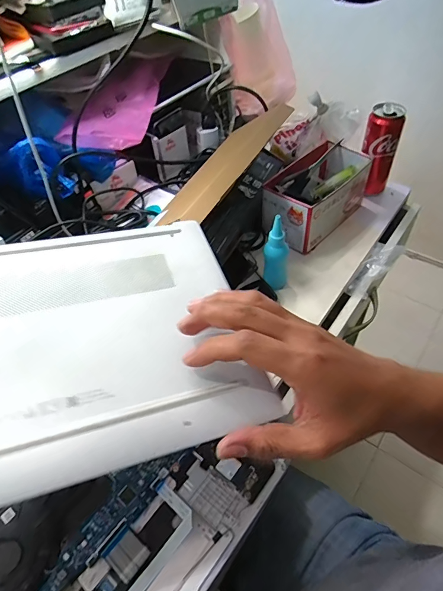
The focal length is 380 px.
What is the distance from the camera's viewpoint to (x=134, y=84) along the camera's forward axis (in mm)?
661

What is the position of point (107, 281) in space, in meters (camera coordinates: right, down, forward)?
(-0.104, -0.013, 0.347)

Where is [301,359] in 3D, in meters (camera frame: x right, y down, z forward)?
(0.054, 0.043, 0.254)

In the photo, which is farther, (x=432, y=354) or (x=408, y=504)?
(x=432, y=354)

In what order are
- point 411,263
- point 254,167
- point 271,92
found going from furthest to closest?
point 411,263 > point 271,92 > point 254,167

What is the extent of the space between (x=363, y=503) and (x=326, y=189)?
851 mm

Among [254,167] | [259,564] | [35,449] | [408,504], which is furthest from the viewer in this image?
[408,504]

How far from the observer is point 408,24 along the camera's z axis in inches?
33.99

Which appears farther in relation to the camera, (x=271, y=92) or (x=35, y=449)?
(x=271, y=92)

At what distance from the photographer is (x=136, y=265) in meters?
0.36

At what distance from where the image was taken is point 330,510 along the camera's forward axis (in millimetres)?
525

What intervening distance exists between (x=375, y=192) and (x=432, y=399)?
1.617 ft

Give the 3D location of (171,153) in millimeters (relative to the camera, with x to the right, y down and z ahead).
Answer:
(-97, -275, 736)

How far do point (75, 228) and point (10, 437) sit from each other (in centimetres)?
39.2

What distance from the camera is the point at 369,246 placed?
24.26 inches

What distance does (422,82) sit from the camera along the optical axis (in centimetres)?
98.8

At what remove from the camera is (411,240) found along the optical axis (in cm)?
152.7

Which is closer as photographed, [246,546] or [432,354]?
[246,546]

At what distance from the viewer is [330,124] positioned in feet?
2.22

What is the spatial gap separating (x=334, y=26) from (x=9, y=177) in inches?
44.17

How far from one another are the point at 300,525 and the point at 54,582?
31.8cm

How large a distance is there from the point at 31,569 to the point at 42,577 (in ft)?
0.04

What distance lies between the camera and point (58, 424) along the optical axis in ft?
0.83
